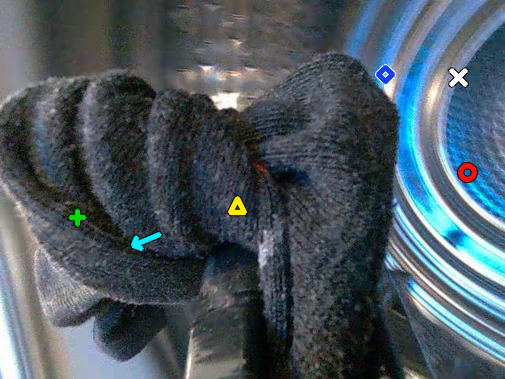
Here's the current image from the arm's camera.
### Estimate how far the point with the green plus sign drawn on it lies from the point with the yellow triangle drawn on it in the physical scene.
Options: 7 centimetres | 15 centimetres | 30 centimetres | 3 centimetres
3 centimetres

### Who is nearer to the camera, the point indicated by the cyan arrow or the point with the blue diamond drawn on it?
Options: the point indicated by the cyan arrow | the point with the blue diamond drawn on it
the point indicated by the cyan arrow

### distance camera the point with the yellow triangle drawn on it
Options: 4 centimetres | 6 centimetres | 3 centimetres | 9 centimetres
6 centimetres

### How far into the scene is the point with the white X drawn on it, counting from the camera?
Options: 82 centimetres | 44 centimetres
44 centimetres

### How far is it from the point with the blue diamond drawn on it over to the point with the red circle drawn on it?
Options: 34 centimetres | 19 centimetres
19 centimetres

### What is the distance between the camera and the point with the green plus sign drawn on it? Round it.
7 centimetres

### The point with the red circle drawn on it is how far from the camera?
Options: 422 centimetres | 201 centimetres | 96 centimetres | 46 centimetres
46 centimetres

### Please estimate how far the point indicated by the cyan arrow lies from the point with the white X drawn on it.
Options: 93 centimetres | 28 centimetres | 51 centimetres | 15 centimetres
51 centimetres

